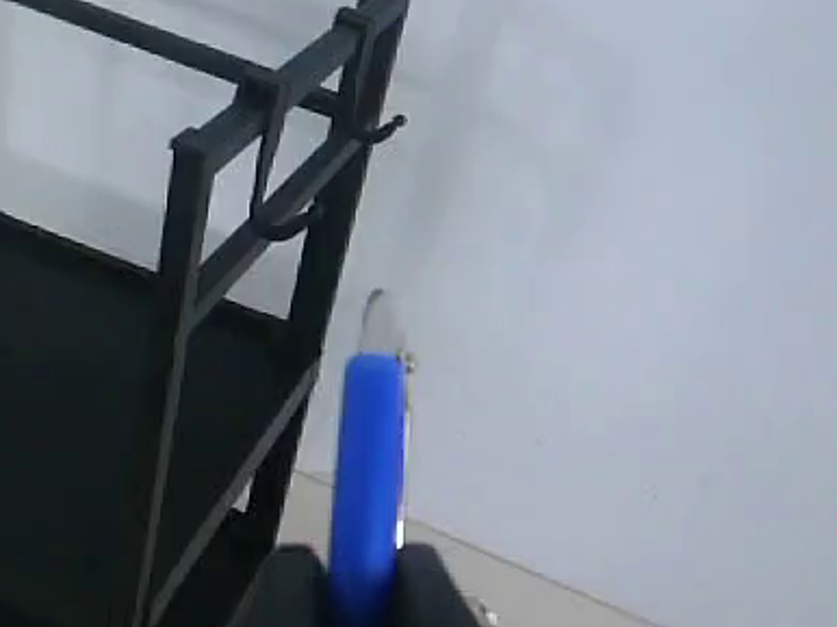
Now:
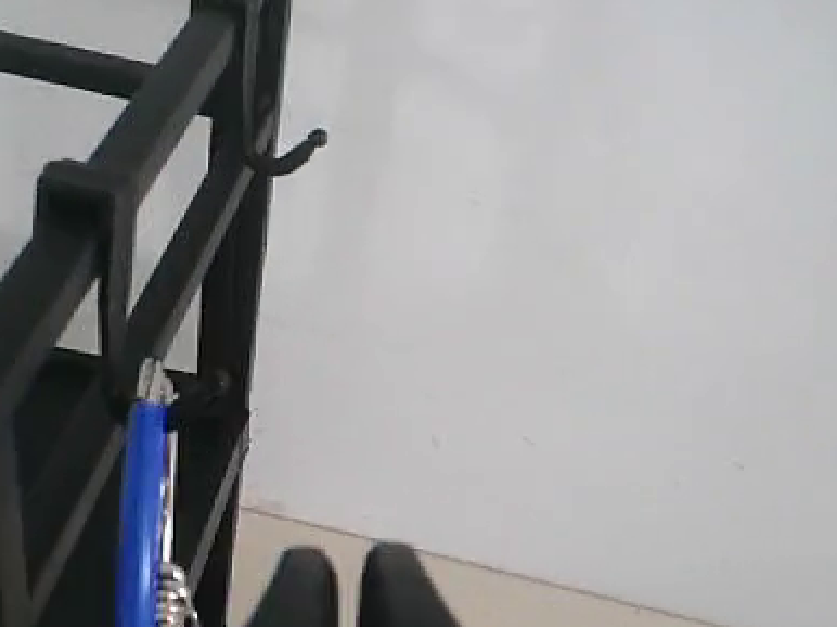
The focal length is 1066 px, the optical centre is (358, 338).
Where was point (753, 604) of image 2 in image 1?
[706, 617]
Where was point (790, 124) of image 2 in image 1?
[752, 199]
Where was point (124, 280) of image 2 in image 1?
[273, 147]
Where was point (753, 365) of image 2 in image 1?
[716, 394]
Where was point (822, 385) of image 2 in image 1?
[770, 418]
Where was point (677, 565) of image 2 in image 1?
[645, 570]
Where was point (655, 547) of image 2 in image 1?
[629, 551]
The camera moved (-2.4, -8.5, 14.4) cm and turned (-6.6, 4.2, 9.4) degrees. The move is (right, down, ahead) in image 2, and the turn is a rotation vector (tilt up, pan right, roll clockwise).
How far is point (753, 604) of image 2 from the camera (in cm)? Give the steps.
Same point in image 1: (706, 617)
Lens distortion: small
With the camera's turn undone = (706, 617) rotated by (6.6, -4.2, -9.4) degrees = (645, 434)
Shift in y = 434 - 604 = -170 px
Pixels from centre = 434 - 338 = 96 px
Depth = (focal length * move down - pixels from centre * move ahead) / shift = (1066 * (-8.5) - 96 * 14.4) / (-170) = (-9061 - 1382.4) / (-170) = -10443.4 / (-170) = 61.4 cm
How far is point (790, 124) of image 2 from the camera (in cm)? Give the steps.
Same point in image 1: (752, 199)
Lens distortion: small
With the camera's turn undone = (752, 199) rotated by (6.6, -4.2, -9.4) degrees = (636, 20)
Shift in x = 636 - 790 = -154 px
Pixels from centre = 636 - 358 = 278 px
Depth = (focal length * move right - pixels from centre * move ahead) / shift = (1066 * (-2.4) - 278 * 14.4) / (-154) = (-2558.4 - 4003.2) / (-154) = -6561.6 / (-154) = 42.6 cm
